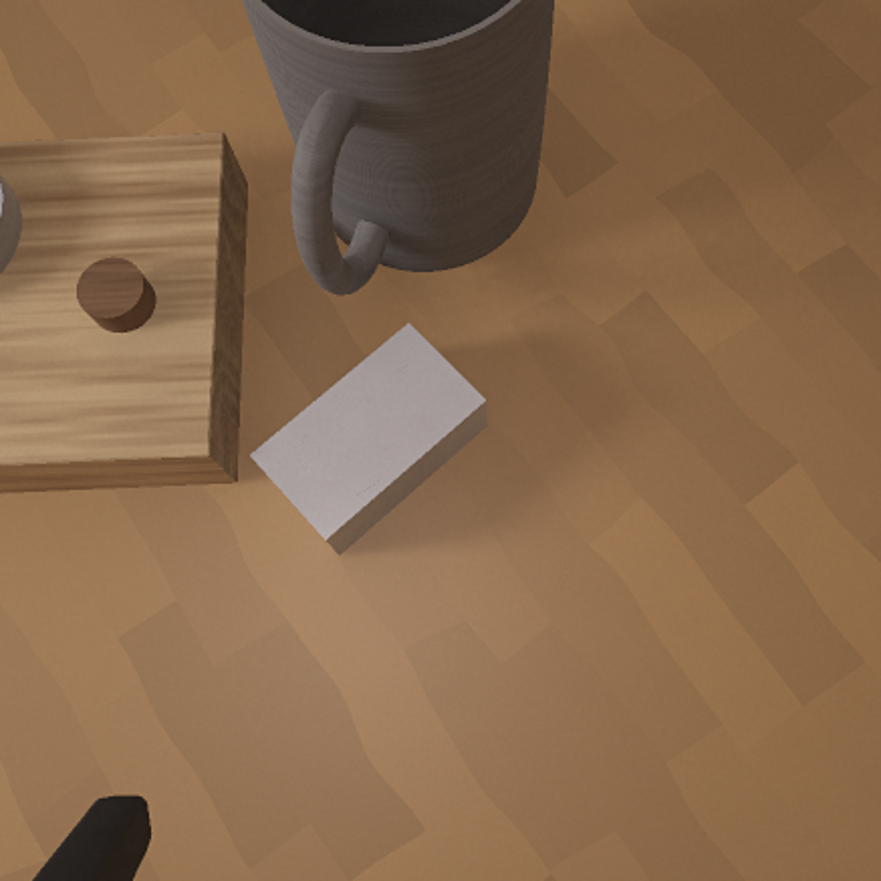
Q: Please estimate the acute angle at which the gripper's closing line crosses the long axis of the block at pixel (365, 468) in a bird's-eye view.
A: 43 deg
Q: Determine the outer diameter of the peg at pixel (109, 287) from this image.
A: 0.02 m
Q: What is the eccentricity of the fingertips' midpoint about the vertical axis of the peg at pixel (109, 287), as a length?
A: 0.18 m
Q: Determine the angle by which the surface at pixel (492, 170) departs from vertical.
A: 1 deg
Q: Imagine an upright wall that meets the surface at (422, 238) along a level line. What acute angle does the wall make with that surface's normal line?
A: 88 deg
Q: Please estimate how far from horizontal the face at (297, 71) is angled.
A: 90 deg
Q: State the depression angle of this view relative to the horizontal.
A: 71 deg
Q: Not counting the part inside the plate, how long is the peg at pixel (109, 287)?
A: 0.01 m
